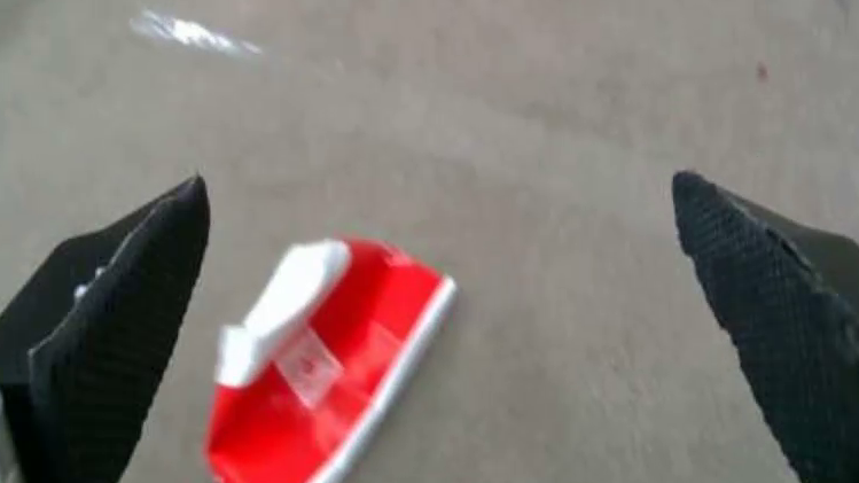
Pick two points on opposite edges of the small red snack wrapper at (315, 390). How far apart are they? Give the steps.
Actual size ≈ 9.2 cm
Opposite edges: (223, 331), (375, 429)
Apparent size = √((375 − 223)² + (429 − 331)²) = 181 px
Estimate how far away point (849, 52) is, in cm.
39.8
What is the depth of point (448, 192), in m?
0.380
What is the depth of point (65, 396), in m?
0.075
